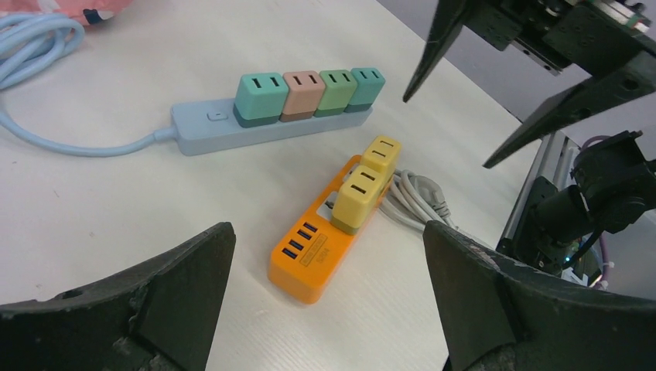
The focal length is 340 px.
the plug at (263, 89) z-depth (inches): 12
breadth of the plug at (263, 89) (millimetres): 45
